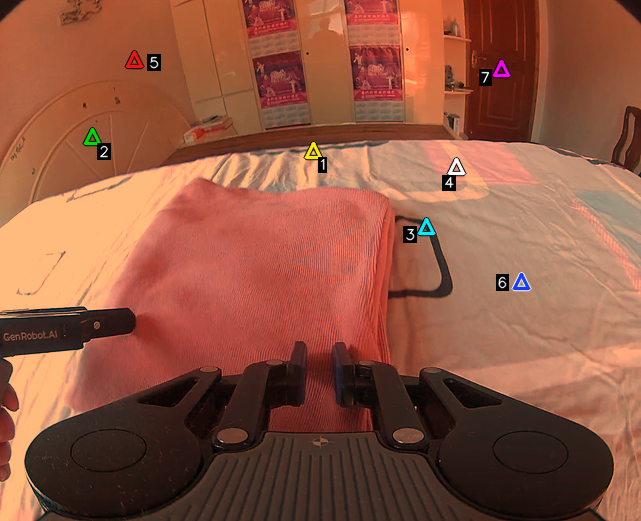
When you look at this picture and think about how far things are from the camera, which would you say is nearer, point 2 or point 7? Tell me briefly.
Looks like point 2.
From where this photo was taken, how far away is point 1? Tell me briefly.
Maybe 18.4 inches.
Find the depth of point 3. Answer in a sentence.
I'd estimate 11.2 inches.
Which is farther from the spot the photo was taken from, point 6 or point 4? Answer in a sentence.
I think point 4.
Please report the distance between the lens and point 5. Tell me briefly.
About 50.2 inches.
